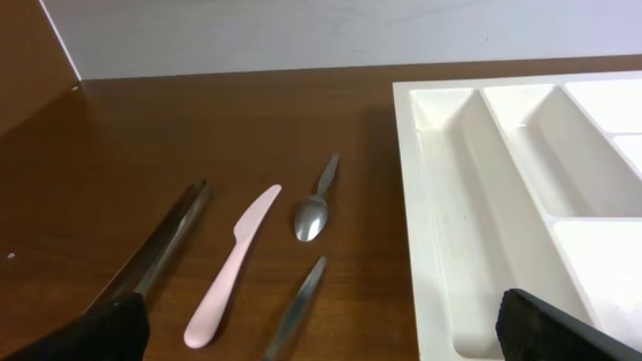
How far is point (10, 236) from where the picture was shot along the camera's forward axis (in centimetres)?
36.5

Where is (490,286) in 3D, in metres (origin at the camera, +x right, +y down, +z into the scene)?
(0.123, 0.077, 0.266)

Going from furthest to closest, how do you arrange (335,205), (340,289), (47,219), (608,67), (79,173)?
(608,67) → (79,173) → (47,219) → (335,205) → (340,289)

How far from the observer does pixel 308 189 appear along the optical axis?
14.74 inches

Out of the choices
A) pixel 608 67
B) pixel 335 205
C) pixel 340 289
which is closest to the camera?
pixel 340 289

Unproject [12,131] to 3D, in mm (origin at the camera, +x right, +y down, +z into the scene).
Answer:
(-451, -71, 543)

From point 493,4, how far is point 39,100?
70.2 cm

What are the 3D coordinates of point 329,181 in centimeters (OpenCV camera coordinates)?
(0.8, 0.1, 37.8)

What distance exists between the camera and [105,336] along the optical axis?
78 millimetres

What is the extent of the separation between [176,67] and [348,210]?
0.454m

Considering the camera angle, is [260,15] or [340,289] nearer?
[340,289]

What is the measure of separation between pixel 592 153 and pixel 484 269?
0.504 feet

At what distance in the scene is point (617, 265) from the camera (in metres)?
0.255

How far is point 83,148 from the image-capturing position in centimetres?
48.2

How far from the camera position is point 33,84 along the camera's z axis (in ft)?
1.897

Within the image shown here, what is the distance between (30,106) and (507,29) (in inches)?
28.67

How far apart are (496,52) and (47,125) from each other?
67.8 cm

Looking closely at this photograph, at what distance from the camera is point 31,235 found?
1.192ft

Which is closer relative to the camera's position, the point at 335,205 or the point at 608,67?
the point at 335,205

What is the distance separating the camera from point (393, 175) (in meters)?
0.377

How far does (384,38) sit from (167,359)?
50.3 centimetres

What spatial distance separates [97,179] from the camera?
425 millimetres

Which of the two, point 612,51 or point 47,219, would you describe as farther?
point 612,51
